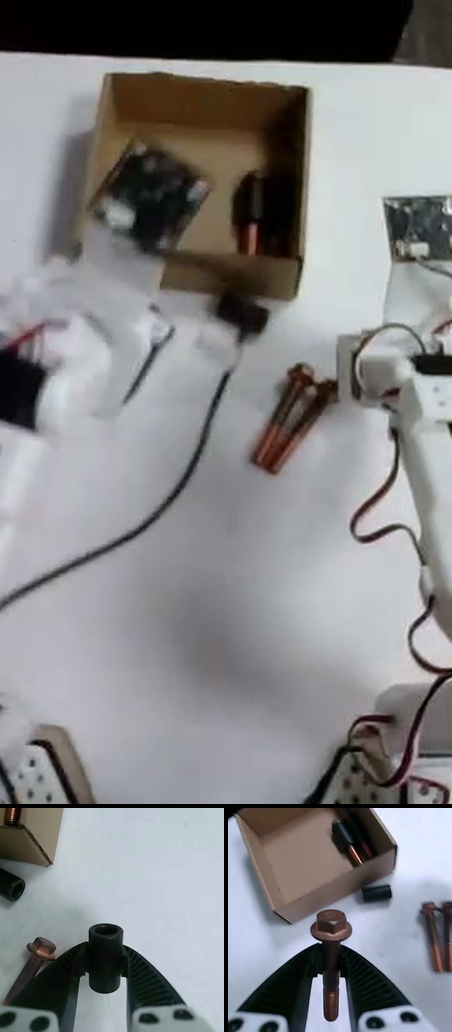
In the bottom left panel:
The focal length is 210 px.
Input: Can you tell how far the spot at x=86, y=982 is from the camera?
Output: 6.3 inches
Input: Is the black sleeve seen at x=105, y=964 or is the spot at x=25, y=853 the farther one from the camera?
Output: The spot at x=25, y=853
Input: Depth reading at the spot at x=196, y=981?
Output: 6.4 inches
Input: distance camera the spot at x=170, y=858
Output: 6.7 inches
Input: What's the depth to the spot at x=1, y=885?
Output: 5.9 inches
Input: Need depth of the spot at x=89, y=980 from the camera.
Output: 5.4 inches
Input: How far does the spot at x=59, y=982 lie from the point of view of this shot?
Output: 3.9 inches
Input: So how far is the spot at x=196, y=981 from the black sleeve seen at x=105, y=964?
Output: 3.2 inches
